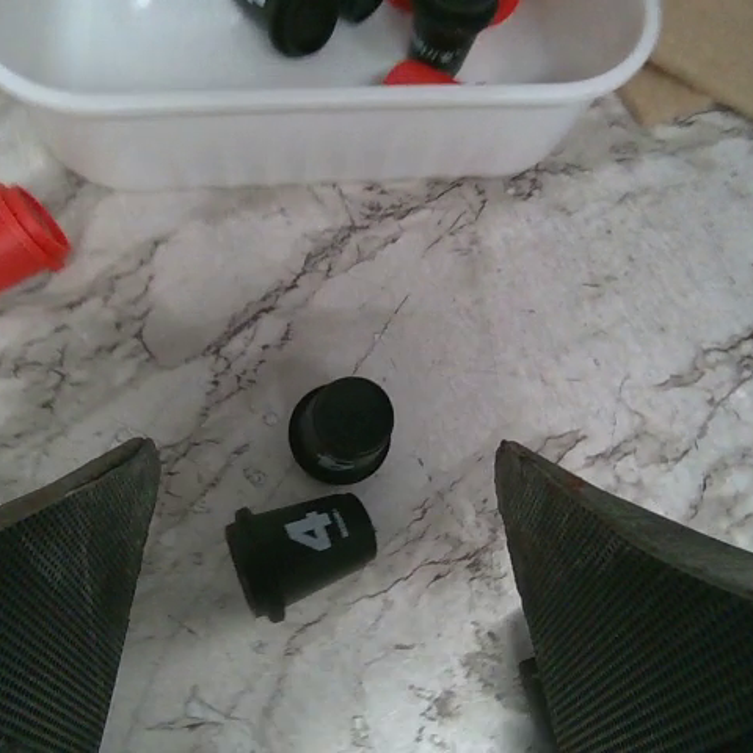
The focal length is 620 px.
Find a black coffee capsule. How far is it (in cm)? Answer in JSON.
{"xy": [291, 549], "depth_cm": 18.6}
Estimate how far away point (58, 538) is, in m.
0.097
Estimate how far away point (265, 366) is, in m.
0.235
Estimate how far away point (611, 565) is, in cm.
8.7
